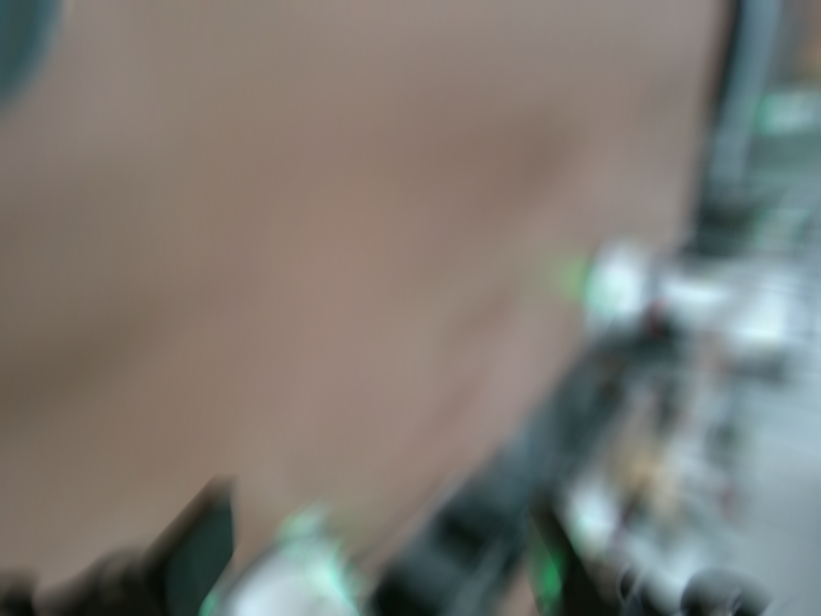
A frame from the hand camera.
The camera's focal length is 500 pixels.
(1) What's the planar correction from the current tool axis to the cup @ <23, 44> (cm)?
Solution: Left by 25.0 centimetres, up by 22.6 centimetres.
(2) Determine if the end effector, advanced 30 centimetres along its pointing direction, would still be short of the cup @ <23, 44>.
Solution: No.
